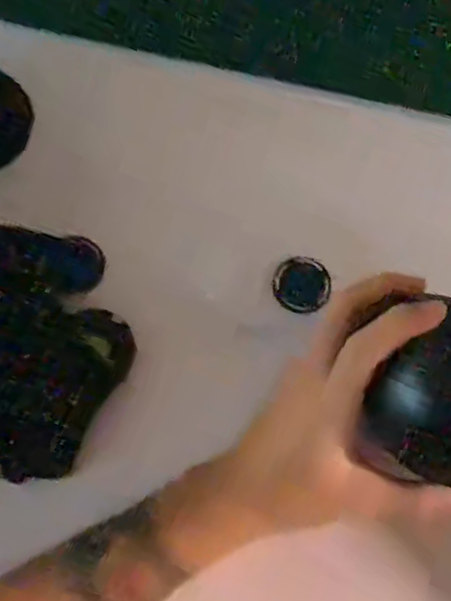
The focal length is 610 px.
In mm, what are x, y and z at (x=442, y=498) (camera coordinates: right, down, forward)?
(111, 99, 296)

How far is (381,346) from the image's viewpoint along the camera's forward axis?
27.4 cm

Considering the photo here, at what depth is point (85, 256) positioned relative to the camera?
409 millimetres

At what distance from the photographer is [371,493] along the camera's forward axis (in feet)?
1.00

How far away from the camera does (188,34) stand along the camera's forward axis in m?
0.69

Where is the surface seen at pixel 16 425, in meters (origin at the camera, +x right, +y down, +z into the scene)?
(-0.122, 0.075, 0.391)

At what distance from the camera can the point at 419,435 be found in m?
0.29

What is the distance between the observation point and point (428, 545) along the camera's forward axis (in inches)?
12.31

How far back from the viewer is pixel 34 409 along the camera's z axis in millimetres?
396

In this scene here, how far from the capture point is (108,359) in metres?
0.41

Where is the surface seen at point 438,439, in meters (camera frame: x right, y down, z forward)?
(0.107, 0.068, 0.290)

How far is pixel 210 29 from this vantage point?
695 millimetres
